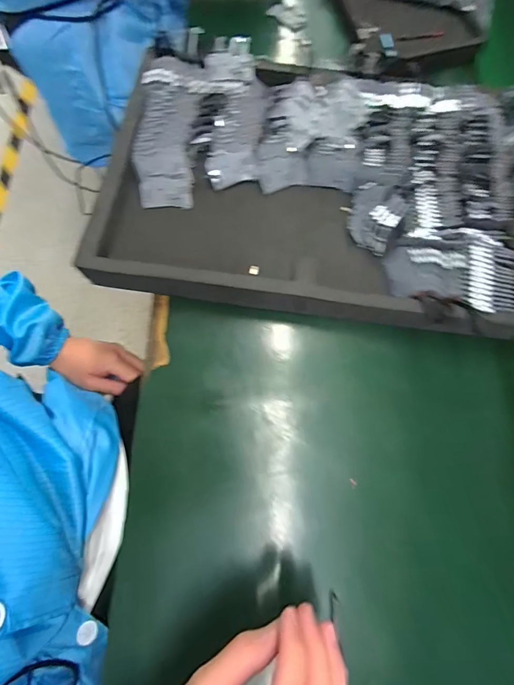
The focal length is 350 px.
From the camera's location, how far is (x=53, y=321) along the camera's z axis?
0.430 metres

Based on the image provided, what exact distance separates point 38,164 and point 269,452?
1337 mm

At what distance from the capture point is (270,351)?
1.137ft

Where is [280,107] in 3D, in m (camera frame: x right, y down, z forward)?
(0.025, -0.250, 0.375)

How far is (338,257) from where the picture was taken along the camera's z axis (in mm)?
350

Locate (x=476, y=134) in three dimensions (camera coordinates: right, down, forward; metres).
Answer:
(0.232, -0.219, 0.369)

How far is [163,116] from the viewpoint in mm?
380

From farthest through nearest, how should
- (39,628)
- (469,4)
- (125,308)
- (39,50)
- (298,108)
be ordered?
(125,308) → (39,50) → (469,4) → (298,108) → (39,628)

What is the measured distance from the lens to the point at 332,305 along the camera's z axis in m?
0.328

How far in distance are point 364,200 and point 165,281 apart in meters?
0.216

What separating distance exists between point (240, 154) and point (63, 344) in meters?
0.317

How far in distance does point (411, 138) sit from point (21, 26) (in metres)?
0.676

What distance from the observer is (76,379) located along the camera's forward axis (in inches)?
17.95

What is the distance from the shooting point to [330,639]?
0.701 ft

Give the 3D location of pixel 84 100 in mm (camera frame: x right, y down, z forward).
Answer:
(-318, -445, 659)

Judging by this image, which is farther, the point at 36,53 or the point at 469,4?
the point at 36,53

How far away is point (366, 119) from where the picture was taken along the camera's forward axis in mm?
372

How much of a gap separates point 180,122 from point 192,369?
0.867 ft

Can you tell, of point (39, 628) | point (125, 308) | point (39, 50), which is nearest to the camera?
point (39, 628)

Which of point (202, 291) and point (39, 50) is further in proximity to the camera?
point (39, 50)

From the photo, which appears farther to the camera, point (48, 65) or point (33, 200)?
point (33, 200)

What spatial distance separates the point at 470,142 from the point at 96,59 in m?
0.623

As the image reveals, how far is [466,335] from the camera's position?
0.346 meters
